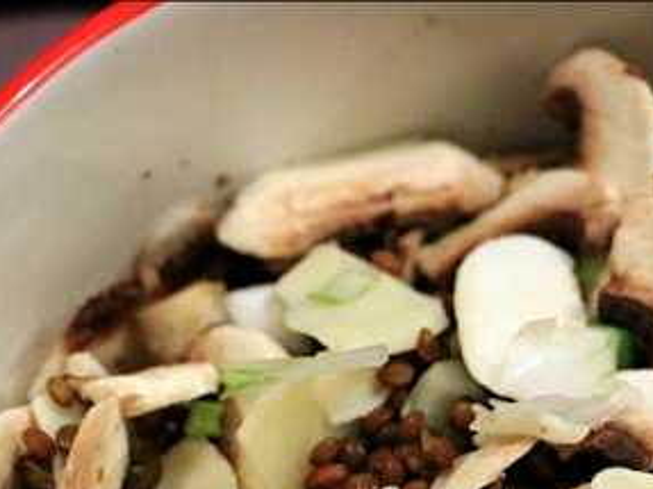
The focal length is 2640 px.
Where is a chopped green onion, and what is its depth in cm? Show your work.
Position in the image: (296, 369)
Endpoints: (219, 380), (387, 353)
Apparent size = sqrt((387 - 219)^2 + (380 - 353)^2) = 170 px
Actual size: about 2.6 cm
Depth = focal length * actual size / apparent size = 2640 * 2.6 / 170 = 40.4 cm
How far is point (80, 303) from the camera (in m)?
0.43
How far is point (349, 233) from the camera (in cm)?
43.2
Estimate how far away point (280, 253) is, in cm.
42.8
